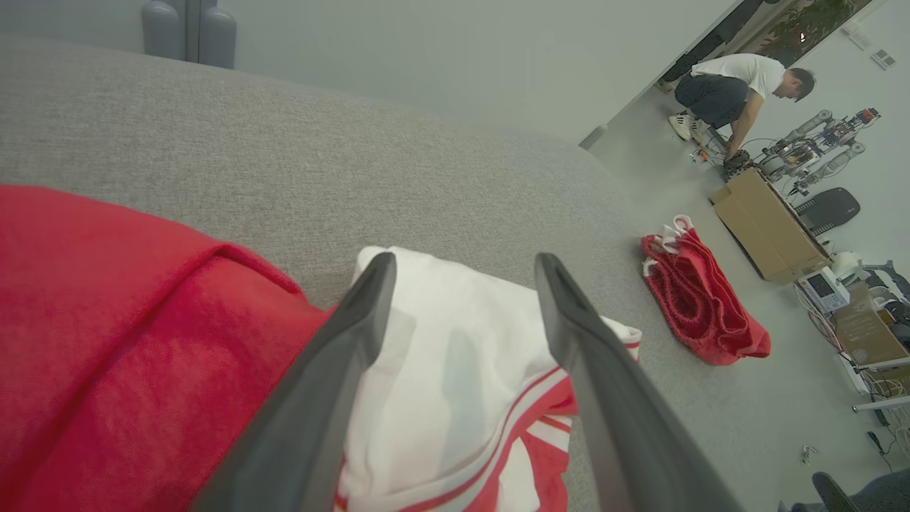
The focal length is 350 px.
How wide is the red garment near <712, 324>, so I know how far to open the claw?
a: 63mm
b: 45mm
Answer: a: 63mm
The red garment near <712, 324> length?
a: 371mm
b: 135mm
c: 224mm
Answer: b: 135mm
